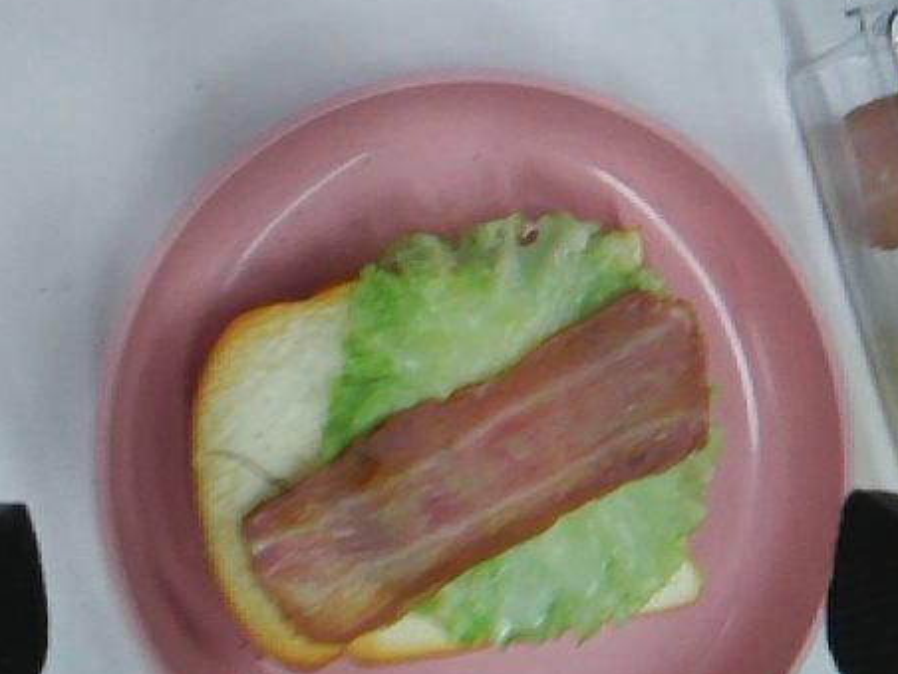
* **measured distance the sandwich at (x=455, y=450) to the bread slice at (x=271, y=370):** 51 mm
* **width of the sandwich at (x=455, y=450):** 138 mm
* **the bread slice at (x=271, y=370) distance from lens:** 246 mm
